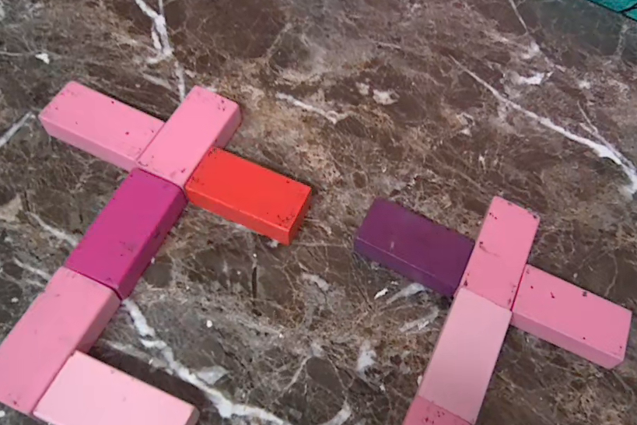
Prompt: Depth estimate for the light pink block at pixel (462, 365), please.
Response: 25.6 cm

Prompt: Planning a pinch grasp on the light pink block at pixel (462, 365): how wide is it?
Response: 3.0 cm

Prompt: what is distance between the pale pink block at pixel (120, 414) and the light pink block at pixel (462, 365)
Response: 15.6 cm

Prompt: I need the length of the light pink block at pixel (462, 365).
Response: 5.7 cm

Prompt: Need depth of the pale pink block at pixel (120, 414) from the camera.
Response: 22.7 cm

